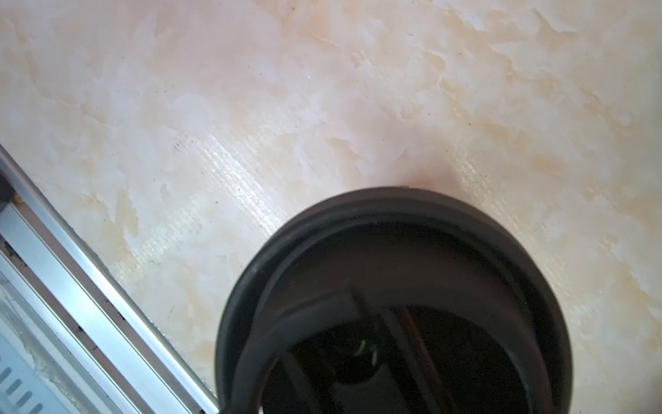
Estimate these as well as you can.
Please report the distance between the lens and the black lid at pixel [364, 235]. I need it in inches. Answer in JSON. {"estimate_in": 3.4}
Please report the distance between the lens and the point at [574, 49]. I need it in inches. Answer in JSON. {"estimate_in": 7.6}
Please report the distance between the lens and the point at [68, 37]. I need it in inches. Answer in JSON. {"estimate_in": 10.4}
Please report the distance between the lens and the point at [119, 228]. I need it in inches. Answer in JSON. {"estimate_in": 10.9}
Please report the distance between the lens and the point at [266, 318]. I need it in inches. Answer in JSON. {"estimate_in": 3.2}
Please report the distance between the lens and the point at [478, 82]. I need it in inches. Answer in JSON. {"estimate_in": 8.2}
